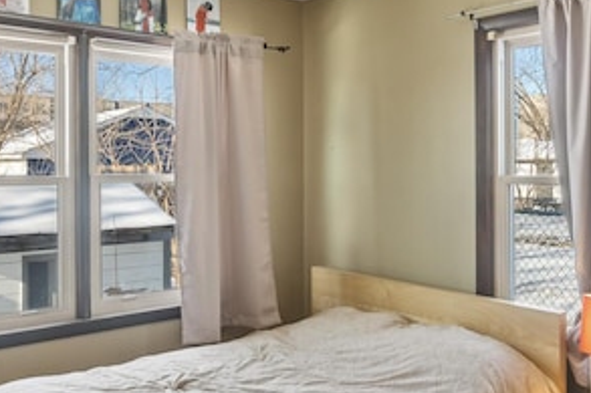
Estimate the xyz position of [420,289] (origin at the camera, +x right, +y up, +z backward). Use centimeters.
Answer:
(68, -50, -354)

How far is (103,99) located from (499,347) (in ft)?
8.03

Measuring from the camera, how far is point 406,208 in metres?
3.78

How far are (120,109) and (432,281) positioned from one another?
6.66 feet

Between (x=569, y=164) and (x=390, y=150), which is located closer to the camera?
(x=569, y=164)

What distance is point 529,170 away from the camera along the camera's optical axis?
10.8ft

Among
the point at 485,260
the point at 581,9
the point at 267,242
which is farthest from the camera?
the point at 267,242

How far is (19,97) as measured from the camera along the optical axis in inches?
133

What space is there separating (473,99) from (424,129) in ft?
1.18

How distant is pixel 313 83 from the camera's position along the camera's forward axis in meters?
4.36

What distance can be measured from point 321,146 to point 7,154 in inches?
76.3

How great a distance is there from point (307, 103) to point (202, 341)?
5.68 ft

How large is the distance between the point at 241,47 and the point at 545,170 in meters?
1.89

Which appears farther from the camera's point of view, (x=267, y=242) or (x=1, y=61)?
(x=267, y=242)

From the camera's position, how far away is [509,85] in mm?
3337

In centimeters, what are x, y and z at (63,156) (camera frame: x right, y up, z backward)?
(-126, 22, -351)

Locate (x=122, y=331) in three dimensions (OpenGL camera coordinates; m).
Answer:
(-0.97, -0.75, -3.63)

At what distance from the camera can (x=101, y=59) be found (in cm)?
360

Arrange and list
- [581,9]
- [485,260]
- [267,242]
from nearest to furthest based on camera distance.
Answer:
[581,9]
[485,260]
[267,242]

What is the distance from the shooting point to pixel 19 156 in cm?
339

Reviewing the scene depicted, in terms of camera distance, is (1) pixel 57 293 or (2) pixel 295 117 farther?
(2) pixel 295 117

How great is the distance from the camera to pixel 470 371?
2704mm

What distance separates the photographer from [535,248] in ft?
10.7
